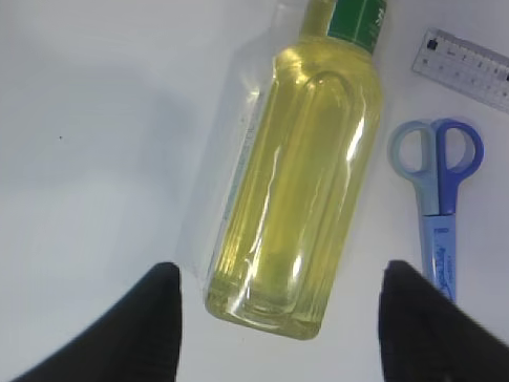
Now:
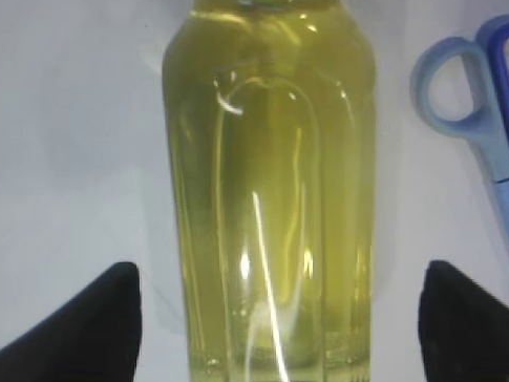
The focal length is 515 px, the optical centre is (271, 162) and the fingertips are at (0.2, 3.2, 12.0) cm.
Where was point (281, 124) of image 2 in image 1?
[328, 115]
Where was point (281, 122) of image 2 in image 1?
[329, 113]
